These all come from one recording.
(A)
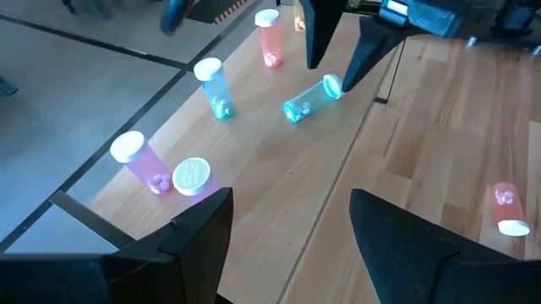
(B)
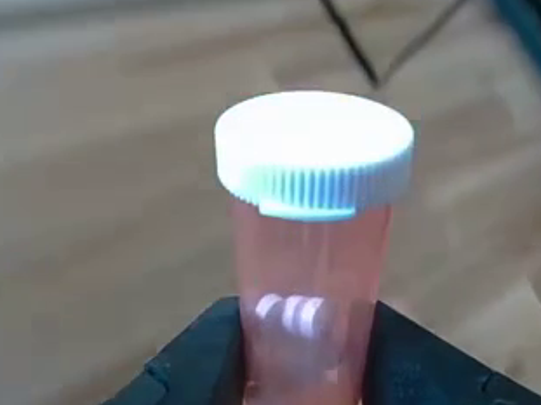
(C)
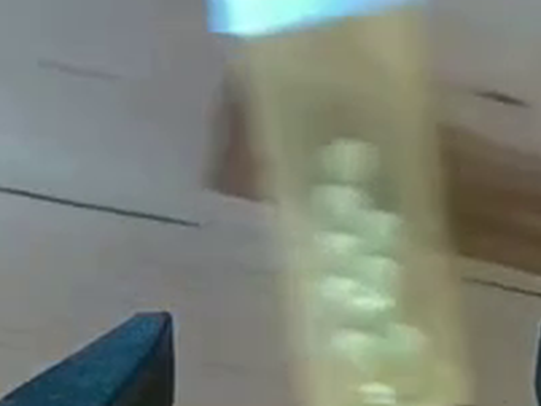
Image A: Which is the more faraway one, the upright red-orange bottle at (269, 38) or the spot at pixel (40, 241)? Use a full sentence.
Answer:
Checking the upright red-orange bottle at (269, 38) against the spot at pixel (40, 241), the farther from the camera turns out to be the spot at pixel (40, 241).
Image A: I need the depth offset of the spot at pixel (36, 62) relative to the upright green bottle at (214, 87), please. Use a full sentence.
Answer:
The camera's distance to the spot at pixel (36, 62) is greater than its distance to the upright green bottle at (214, 87) by 2.13 metres.
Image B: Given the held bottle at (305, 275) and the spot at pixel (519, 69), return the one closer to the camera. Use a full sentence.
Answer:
Between the spot at pixel (519, 69) and the held bottle at (305, 275), the nearer to the camera turns out to be the held bottle at (305, 275).
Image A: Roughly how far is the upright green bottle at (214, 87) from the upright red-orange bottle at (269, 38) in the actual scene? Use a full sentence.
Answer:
Measured in 3D, the distance from the upright green bottle at (214, 87) to the upright red-orange bottle at (269, 38) is 0.10 metres.
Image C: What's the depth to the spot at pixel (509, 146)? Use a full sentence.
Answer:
The estimated depth of the spot at pixel (509, 146) from the camera is 0.13 metres.
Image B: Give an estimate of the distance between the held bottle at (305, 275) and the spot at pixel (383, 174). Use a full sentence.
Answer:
In the real scene, the held bottle at (305, 275) and the spot at pixel (383, 174) are separated by 0.02 metres, point to point.
